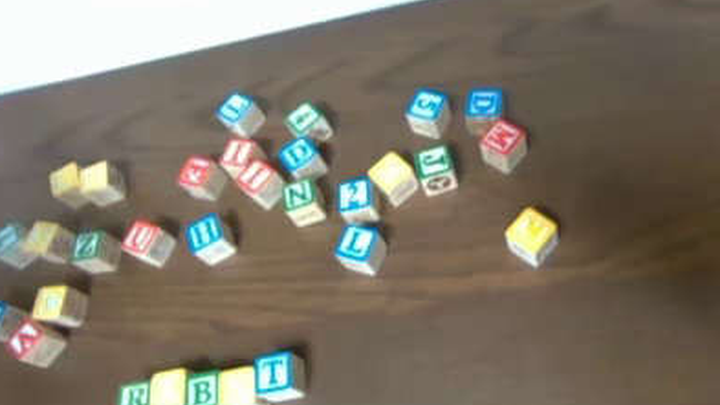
### Point (x=541, y=204) is how far from the camera? Report lengths in inches. Round it. Use a full sentence.
From the viewpoint of this photo, point (x=541, y=204) is 19 inches away.

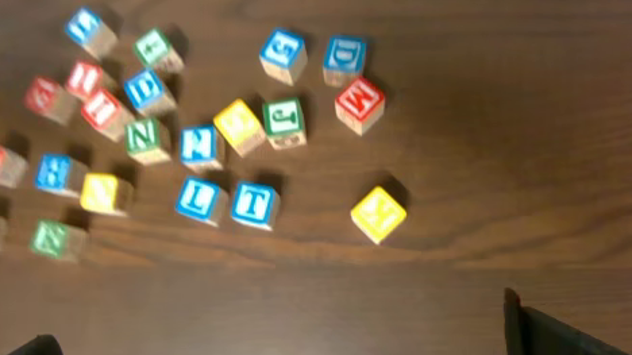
### Point (x=211, y=242) is how far from the camera? Report lengths in inches. Round it. Use a full sentence.
From the viewpoint of this photo, point (x=211, y=242) is 14 inches away.

